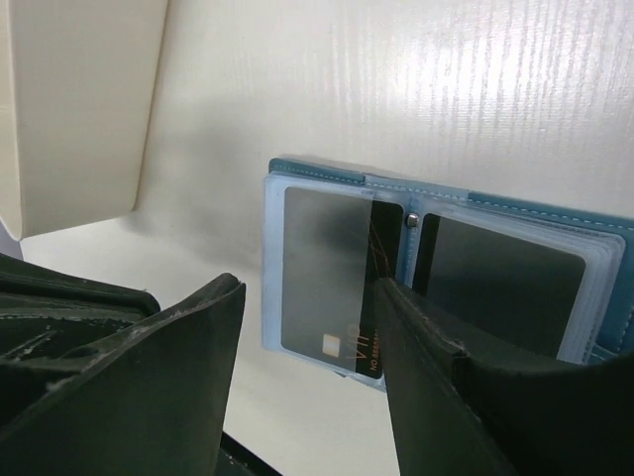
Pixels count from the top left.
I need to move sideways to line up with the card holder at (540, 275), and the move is 0.075 metres right.
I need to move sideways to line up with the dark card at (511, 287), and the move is 0.069 metres right.
